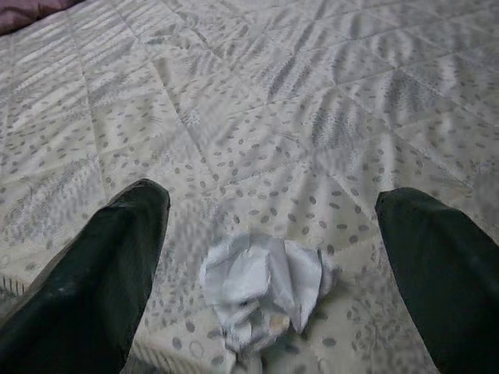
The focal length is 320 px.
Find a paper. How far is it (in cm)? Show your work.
Location: (263, 282)
Endpoints: (212, 306), (322, 259)
Apparent size = √((322 - 212)² + (306 - 259)²) = 120 px
Actual size ≈ 7.4 cm
Depth = focal length × actual size / apparent size = 320 × 7.4 / 120 = 19.7 cm
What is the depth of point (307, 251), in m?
0.204
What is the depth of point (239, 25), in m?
0.529
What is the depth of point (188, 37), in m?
0.510
